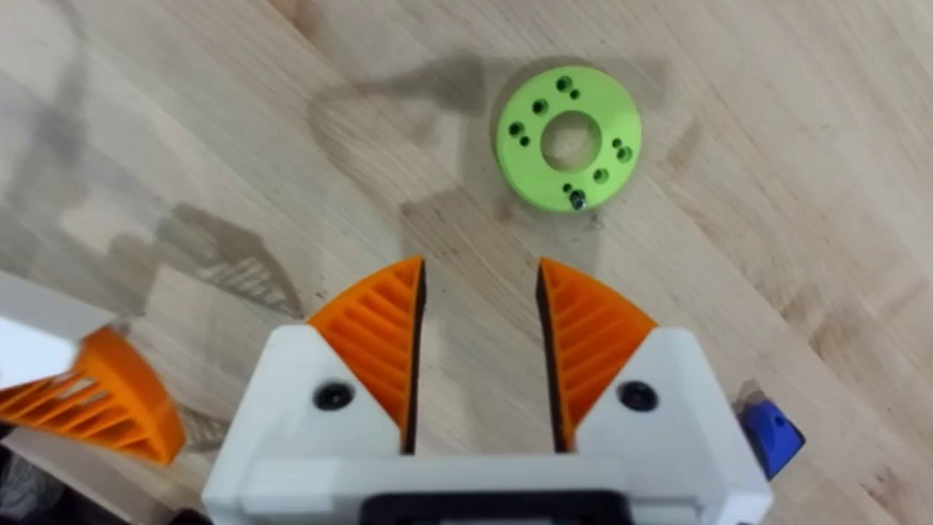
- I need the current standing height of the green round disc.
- 0.020 metres.
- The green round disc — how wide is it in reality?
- 0.088 metres.
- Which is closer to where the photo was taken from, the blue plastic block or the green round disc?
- The green round disc.
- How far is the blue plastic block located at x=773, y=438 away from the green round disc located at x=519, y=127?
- 0.279 metres.
